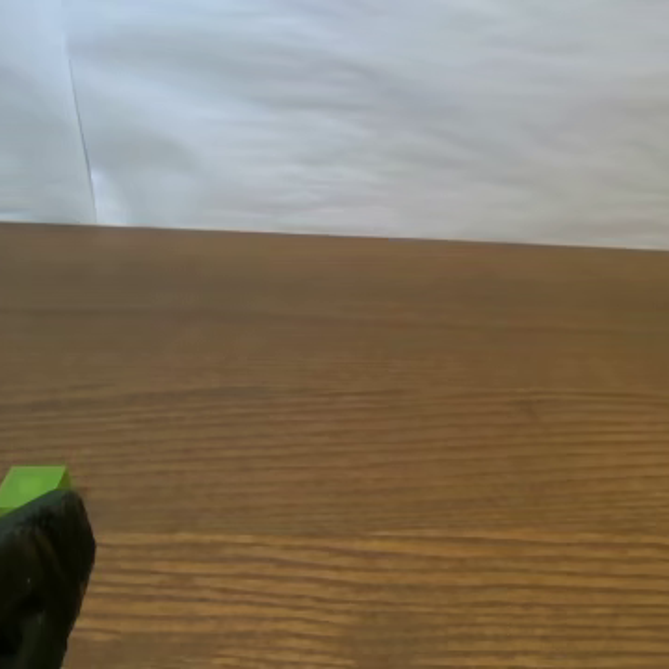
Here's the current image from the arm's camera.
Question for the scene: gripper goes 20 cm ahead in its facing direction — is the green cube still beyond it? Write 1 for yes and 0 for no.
0
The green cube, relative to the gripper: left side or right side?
left
